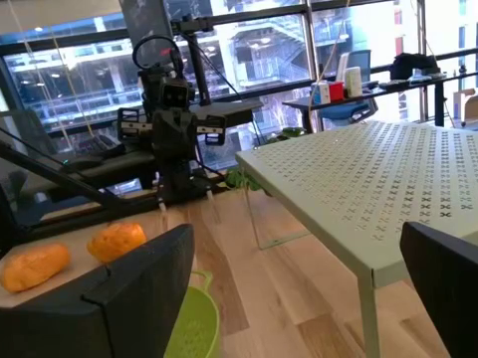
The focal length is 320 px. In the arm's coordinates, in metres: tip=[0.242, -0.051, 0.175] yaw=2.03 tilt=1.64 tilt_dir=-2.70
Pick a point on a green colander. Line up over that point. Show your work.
Green colander: pixel (194, 339)
Where the gripper would land: (323, 335)
Gap right in the image: about -0.116 m
Gap up in the image: about 0.141 m
Image right, in the arm's axes = (cos(yaw), sin(yaw)) = (cos(2.03), sin(2.03)) = (-0.443, 0.896)
Image up, in the arm's axes = (-sin(yaw), cos(yaw)) = (-0.896, -0.443)
Move = gap right * image right + gap up * image up = -0.116 * (-0.443, 0.896) + 0.141 * (-0.896, -0.443) = (-0.075, -0.166) m
Target = tip + move = (0.242, -0.051) + (-0.075, -0.166) = (0.167, -0.217) m
Length of the move = sqrt((-0.075)^2 + (-0.166)^2) = 0.182 m
Already lined up (within 0.02 m)? 0.182 >= 0.02, so no
